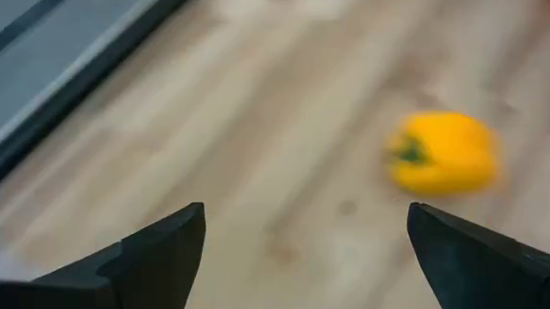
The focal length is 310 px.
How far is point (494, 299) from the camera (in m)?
0.069
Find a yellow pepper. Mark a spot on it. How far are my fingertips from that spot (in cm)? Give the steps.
Where the fingertips would meet: at (309, 215), depth ≈ 11.0 cm
Yellow pepper: at (441, 151), depth ≈ 24.6 cm
Forward = object depth - fingertip depth = 24.6 - 11.0 = 13.6 cm
Right of the fingertips ≈ 12.0 cm
Down from the fingertips ≈ -2.7 cm
Straight-line distance = √(forward² + right² + down²) = √(13.6² + 12.0² + (-2.7)²) = 18.3 cm
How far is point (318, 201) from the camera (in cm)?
30.1
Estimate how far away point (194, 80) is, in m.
0.327
